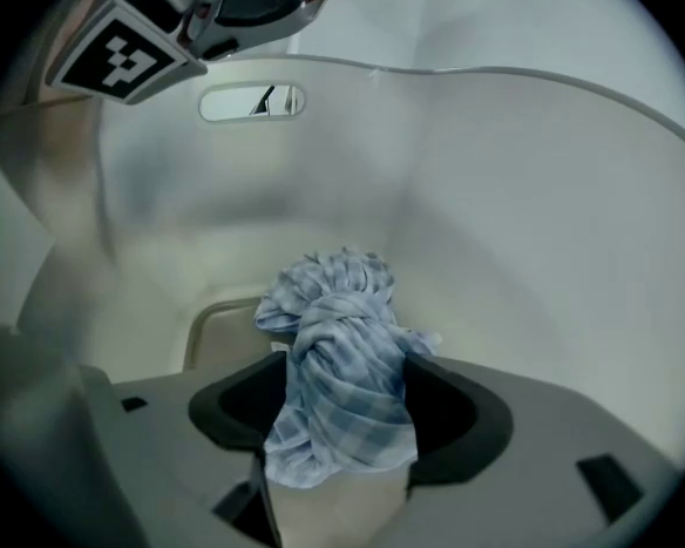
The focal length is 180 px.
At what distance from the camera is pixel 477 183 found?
0.167 metres

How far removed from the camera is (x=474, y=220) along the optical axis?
18.7cm

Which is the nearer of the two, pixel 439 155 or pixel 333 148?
pixel 439 155

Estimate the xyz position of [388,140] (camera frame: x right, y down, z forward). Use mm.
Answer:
(80, -232, 256)

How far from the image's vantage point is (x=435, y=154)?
20.9cm

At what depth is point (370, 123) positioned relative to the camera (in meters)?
0.235

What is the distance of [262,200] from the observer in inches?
10.47

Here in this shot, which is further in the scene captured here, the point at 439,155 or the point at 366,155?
the point at 366,155

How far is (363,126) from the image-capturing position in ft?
0.776

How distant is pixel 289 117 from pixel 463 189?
0.875 ft

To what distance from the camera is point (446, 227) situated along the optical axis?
230 mm

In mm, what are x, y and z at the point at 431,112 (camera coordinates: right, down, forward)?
(130, -239, 186)

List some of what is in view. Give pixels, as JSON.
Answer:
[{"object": "blue-and-white checked cloth", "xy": [344, 337]}, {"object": "white basket", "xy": [521, 242]}]

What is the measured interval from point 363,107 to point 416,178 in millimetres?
147

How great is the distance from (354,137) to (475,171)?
0.193 m

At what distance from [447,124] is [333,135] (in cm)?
17.1

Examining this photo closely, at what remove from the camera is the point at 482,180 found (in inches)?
6.28
